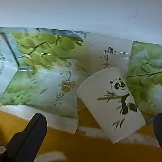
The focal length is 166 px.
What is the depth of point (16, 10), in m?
0.199
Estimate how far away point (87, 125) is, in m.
0.235
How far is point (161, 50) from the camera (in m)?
0.202
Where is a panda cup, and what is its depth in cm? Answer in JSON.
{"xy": [112, 100], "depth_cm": 19.7}
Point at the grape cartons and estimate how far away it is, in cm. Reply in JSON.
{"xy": [42, 69], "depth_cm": 29.6}
